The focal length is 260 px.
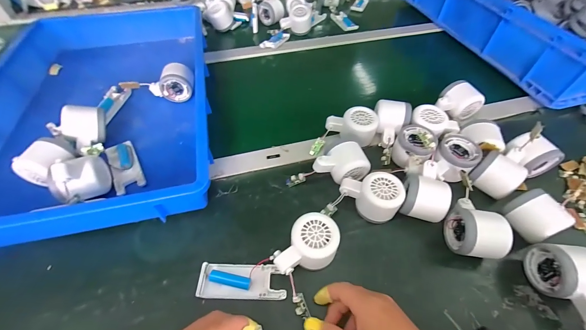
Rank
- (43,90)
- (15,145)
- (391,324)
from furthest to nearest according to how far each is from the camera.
(43,90) > (15,145) > (391,324)

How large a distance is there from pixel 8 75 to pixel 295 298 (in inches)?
25.08

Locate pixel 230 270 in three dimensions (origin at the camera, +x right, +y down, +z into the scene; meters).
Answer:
(-0.078, 0.132, 0.324)

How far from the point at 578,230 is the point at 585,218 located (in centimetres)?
2.3

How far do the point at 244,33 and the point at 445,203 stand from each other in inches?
28.37

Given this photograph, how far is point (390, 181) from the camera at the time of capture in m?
0.358

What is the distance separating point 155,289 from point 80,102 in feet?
1.514

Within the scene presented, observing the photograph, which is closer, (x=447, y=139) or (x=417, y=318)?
(x=417, y=318)

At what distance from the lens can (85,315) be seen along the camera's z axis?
0.973 feet

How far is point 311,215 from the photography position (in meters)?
0.325

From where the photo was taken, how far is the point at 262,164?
1.432 ft

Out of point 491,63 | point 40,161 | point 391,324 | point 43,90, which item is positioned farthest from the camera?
point 491,63

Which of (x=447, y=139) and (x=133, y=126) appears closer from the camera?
(x=447, y=139)

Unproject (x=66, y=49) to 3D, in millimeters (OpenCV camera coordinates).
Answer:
(-519, -265, 594)

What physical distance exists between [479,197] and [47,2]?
3.910ft

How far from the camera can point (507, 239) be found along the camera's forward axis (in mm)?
311

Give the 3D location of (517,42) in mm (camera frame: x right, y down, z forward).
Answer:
(463, -252, 535)

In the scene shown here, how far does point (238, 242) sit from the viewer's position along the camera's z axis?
14.00 inches

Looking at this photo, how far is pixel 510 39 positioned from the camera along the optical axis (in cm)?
54.7

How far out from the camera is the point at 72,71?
585mm

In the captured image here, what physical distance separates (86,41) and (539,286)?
0.950 meters

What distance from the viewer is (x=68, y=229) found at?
0.318m

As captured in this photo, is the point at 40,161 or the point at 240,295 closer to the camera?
the point at 240,295
